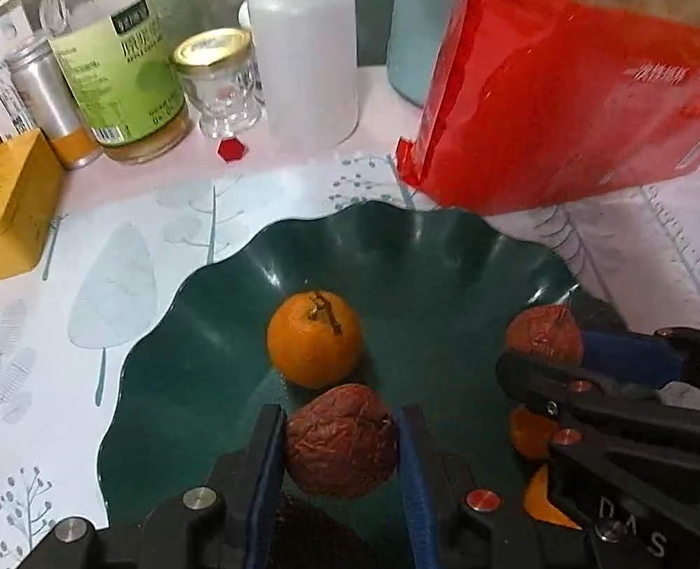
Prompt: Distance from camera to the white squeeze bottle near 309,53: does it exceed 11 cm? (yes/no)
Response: yes

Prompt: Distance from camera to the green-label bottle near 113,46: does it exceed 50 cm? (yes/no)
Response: no

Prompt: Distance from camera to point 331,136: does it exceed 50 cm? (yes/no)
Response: no

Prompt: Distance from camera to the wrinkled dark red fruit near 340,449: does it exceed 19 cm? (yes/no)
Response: no

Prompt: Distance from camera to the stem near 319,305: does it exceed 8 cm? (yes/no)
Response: yes

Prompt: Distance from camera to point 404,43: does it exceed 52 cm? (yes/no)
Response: no

